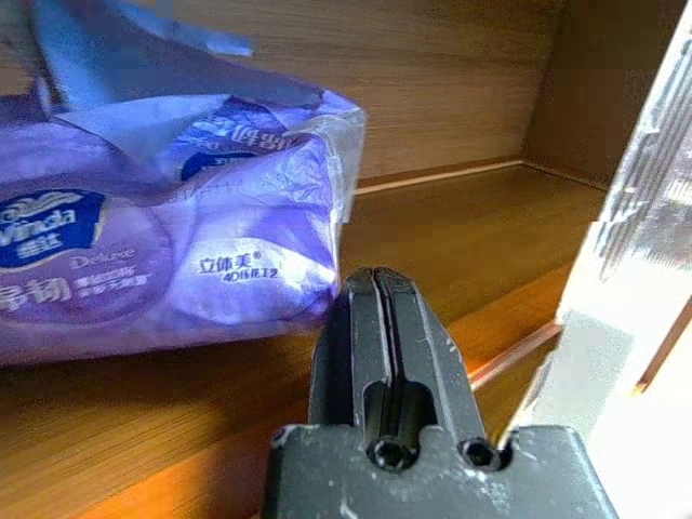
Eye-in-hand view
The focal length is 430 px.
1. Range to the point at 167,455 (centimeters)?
approx. 9 cm
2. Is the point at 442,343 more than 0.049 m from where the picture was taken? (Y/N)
Y
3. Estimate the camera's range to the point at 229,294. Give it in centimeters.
approx. 10 cm
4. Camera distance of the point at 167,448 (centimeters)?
approx. 9 cm
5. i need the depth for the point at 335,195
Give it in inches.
approx. 5 in
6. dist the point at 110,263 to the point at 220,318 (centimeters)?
approx. 3 cm
